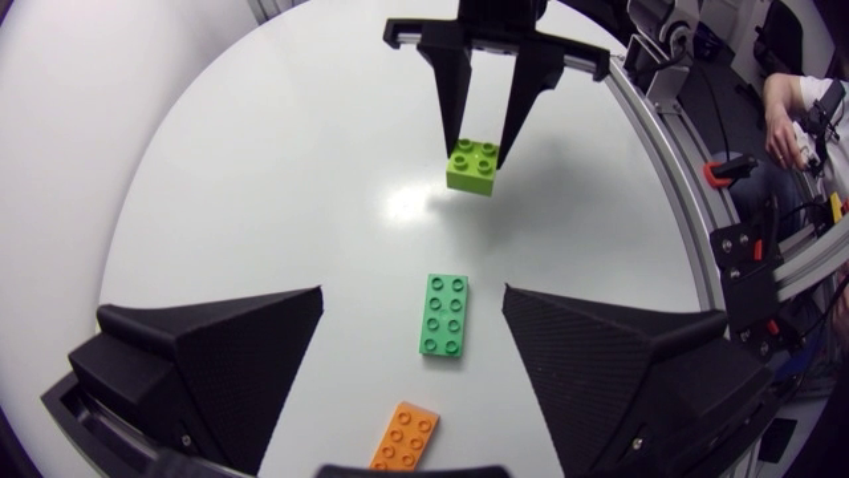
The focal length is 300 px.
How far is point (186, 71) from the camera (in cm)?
58.9
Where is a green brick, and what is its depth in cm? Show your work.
Position in the image: (445, 316)
Edge pixels: (423, 313), (464, 317)
Size in pixels = sqrt((464 - 423)^2 + (317 - 313)^2) = 41 px
Physical size ≈ 3.1 cm
Distance from the camera = focal length * physical size / size in pixels = 300 * 3.1 / 41 = 22.7 cm
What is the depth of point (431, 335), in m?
0.213
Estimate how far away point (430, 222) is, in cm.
27.7
